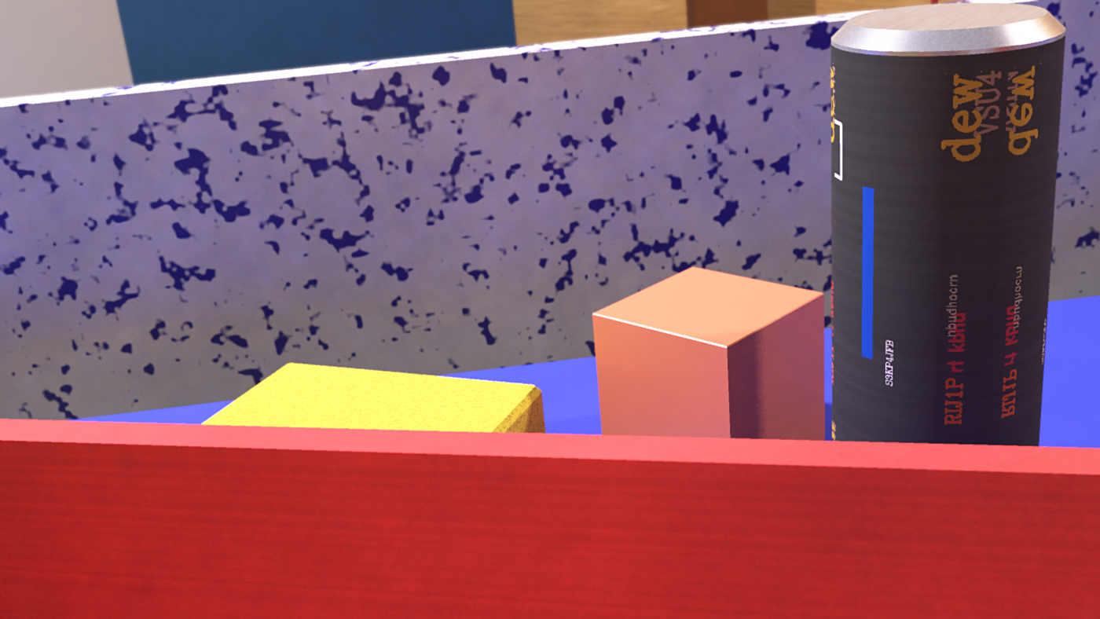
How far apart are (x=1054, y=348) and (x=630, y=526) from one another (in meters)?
0.264

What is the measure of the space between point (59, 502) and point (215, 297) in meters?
0.273

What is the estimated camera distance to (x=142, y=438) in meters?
0.239

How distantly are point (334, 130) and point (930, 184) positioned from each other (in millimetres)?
287

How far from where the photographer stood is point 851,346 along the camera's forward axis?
30.1 cm

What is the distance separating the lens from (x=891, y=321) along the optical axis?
0.945 ft

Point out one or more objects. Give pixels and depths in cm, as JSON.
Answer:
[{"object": "can", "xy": [943, 221], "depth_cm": 27.4}]

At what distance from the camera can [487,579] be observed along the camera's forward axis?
0.229m

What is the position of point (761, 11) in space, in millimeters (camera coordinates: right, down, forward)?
(404, -569, 2270)

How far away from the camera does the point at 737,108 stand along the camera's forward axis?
1.667 feet

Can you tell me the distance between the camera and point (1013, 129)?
0.266m

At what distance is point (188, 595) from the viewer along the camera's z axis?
0.248 meters

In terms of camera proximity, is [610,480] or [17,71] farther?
[17,71]

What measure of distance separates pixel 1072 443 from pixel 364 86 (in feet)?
0.979

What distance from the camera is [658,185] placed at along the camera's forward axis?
0.516 m

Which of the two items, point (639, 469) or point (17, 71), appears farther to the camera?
point (17, 71)

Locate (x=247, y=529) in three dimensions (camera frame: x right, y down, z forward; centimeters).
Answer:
(-6.1, 4.4, 23.8)

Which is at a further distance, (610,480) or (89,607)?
(89,607)
